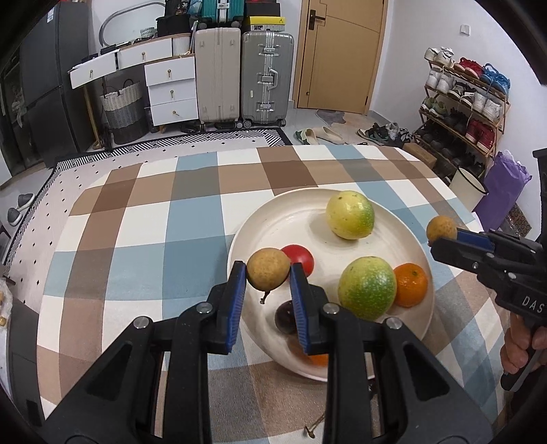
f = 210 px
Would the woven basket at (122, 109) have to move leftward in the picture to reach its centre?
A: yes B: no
B: no
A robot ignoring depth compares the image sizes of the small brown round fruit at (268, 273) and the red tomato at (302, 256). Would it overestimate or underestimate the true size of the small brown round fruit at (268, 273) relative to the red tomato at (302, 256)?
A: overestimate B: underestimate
A: overestimate
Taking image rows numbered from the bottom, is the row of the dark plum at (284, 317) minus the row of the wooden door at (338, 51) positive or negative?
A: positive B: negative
B: negative
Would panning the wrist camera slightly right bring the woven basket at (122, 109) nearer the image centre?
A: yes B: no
B: no
